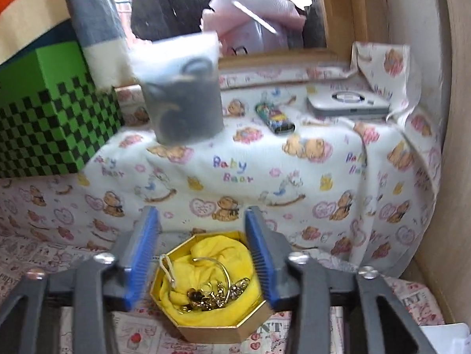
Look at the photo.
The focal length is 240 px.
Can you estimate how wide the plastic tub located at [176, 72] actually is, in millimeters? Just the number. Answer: 74
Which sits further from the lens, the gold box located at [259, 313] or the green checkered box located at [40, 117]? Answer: green checkered box
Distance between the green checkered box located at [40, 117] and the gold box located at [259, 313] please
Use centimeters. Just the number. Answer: 27.2
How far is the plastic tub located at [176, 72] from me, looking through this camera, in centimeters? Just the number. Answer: 20.8
